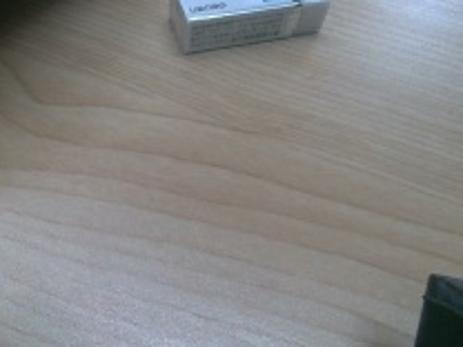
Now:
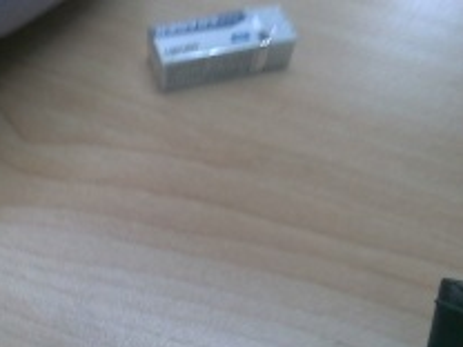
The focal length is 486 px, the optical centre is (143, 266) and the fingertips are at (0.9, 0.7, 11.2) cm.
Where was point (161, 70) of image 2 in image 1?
[184, 29]
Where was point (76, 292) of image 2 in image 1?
[92, 263]
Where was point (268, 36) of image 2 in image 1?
out of view
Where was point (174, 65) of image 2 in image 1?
[199, 24]
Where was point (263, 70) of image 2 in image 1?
[294, 34]
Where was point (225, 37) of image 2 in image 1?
out of view
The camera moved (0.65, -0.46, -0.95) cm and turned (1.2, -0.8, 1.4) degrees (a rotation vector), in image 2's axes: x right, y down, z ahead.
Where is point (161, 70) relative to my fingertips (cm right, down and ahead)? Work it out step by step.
Match in image 1: (184, 29)
Lens distortion: small
With the camera's turn undone = (184, 29) rotated by (-1.2, 0.8, -1.4) degrees = (185, 40)
Shift in y = 40 - 70 = -30 px
Pixels from centre = 40 - 266 = -226 px
Depth = (focal length × move down - pixels from centre × move ahead) / shift = (486 × (-0.46) - (-226) × (-0.95)) / (-30) = (-223.56 - 214.7) / (-30) = -438.26 / (-30) = 14.6 cm
Right of the camera = (x - centre x) × depth / focal length = (161 - 143) × 14.6 / 486 = 0.5 cm
Down from the camera = (y - centre y) × depth / focal length = (70 - 266) × 14.6 / 486 = -5.9 cm
From the fingertips = (right, down, depth) - fingertips = (0.5, -5.9, 14.6) - (0.9, 0.7, 11.2) = (-0.4, -6.6, 3.4) cm
Between the fingers? no
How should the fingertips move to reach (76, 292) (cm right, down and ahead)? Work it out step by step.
Match in image 1: (92, 263)
Lens distortion: small
With the camera's turn undone = (92, 263) rotated by (-1.2, 0.8, -1.4) degrees = (99, 274)
Shift in x = 99 - 76 = 23 px
Pixels from centre = 99 - 143 = -44 px
Depth = (focal length × move right - pixels from centre × move ahead) / shift = (486 × 0.65 - (-44) × (-0.95)) / 23 = (315.9 - 41.8) / 23 = 274.1 / 23 = 11.9 cm
Right of the camera = (x - centre x) × depth / focal length = (76 - 143) × 11.9 / 486 = -1.6 cm
Down from the camera = (y - centre y) × depth / focal length = (292 - 266) × 11.9 / 486 = 0.6 cm
From the fingertips = (right, down, depth) - fingertips = (-1.6, 0.6, 11.9) - (0.9, 0.7, 11.2) = (-2.5, -0.1, 0.7) cm
Between the fingers? maybe
